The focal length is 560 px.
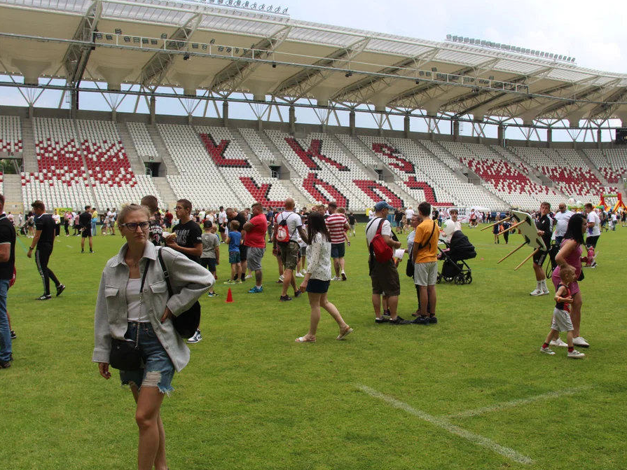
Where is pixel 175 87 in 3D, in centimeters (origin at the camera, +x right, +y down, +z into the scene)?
(-957, -1025, 3880)

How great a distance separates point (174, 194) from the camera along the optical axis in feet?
117

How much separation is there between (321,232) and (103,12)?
1059 inches

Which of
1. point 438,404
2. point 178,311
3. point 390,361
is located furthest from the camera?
point 390,361

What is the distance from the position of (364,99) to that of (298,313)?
128 ft

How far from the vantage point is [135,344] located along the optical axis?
3133mm

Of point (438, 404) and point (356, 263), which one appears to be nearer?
point (438, 404)

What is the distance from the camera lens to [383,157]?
156ft

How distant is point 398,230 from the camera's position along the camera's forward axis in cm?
3087

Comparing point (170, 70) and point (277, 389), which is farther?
point (170, 70)

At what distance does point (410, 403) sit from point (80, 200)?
31468 mm

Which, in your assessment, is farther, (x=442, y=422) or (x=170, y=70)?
(x=170, y=70)

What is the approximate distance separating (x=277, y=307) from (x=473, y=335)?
3232 millimetres

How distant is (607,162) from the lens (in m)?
57.5

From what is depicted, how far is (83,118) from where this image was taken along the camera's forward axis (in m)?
39.7

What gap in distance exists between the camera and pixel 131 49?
101 feet

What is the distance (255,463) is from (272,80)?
38.4 m

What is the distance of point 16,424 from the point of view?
430 centimetres

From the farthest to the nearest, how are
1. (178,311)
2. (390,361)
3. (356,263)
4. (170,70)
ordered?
(170,70)
(356,263)
(390,361)
(178,311)

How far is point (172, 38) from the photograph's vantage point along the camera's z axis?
3151 centimetres

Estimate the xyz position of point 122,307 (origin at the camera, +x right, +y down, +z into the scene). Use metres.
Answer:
(-1.08, 0.41, 3.16)

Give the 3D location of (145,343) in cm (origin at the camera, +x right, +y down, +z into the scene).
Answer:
(-95, 61, 316)

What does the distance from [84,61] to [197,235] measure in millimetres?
29293
